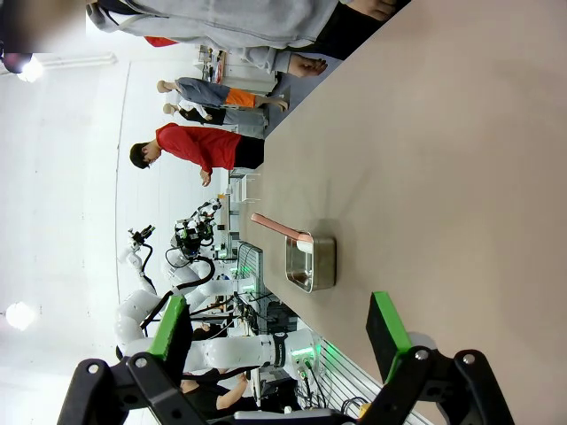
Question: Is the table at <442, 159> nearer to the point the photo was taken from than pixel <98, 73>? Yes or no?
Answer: yes

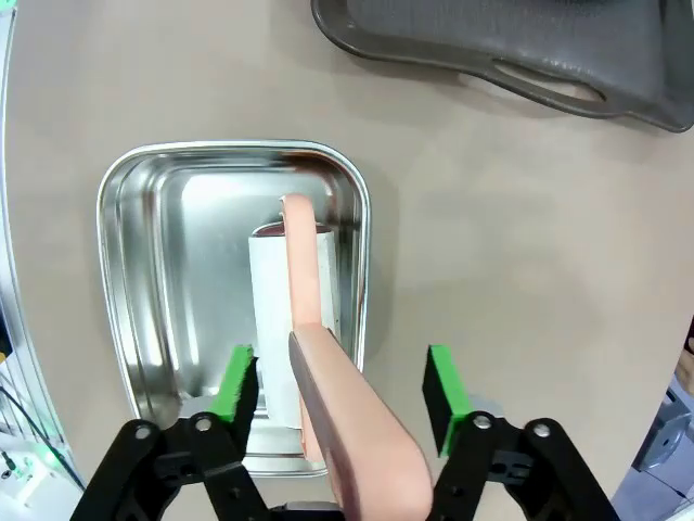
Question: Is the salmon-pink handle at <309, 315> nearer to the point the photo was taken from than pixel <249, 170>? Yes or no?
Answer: yes

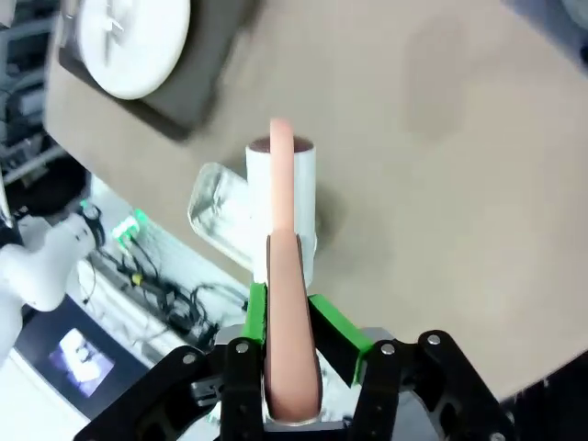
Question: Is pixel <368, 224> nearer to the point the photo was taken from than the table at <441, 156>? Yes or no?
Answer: no

